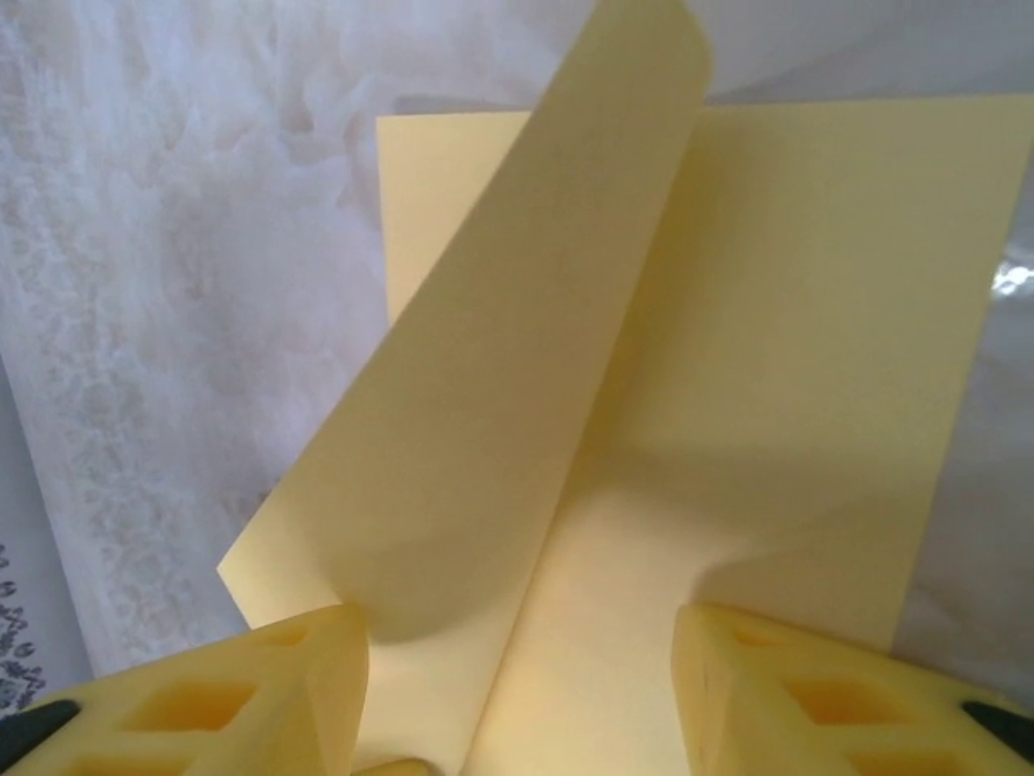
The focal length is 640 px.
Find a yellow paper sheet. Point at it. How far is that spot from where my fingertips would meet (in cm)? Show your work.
Where the fingertips would meet: at (521, 635), depth ≈ 9.3 cm
Yellow paper sheet: at (766, 440), depth ≈ 8.2 cm
Ahead = object depth − fingertip depth = 8.2 − 9.3 = -1.1 cm
Right of the fingertips ≈ 3.2 cm
Down from the fingertips ≈ -2.9 cm
Total distance = √(ahead² + right² + down²) = √((-1.1)² + 3.2² + (-2.9)²) = 4.5 cm
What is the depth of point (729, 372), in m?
0.083
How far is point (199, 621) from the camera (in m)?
0.278
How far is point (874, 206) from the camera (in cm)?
6.8
